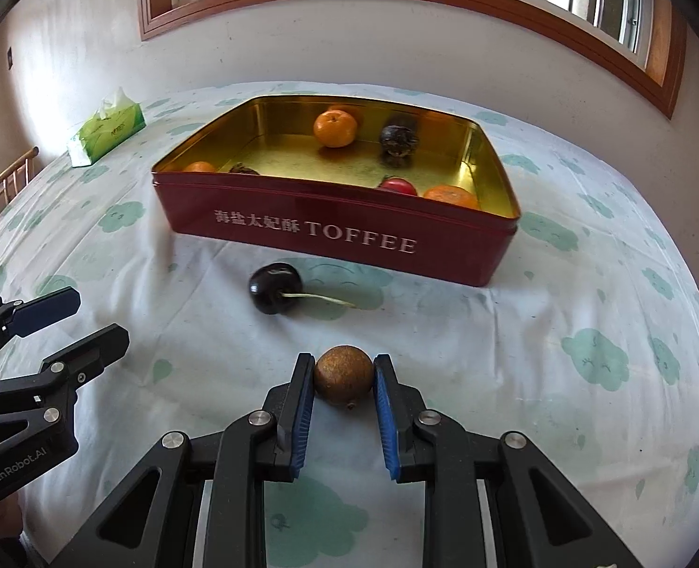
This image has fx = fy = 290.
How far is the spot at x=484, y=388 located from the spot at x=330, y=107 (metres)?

About 0.281 meters.

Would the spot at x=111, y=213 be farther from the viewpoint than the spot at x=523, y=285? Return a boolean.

True

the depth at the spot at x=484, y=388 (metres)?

About 0.124 meters.

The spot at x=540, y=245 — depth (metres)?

About 0.194 meters.

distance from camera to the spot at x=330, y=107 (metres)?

About 0.258 meters.

